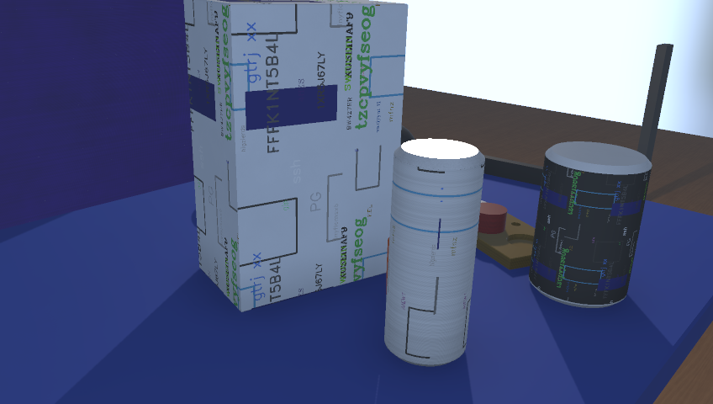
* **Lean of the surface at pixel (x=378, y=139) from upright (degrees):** 0°
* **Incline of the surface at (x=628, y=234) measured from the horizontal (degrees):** 90°
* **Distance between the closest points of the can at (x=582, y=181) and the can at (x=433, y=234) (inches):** 4 in
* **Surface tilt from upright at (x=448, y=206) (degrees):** 0°
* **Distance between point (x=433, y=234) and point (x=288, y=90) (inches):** 5 in
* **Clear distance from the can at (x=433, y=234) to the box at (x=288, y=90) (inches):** 3 in
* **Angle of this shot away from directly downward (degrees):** 70°
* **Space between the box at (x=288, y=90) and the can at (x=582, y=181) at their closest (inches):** 4 in
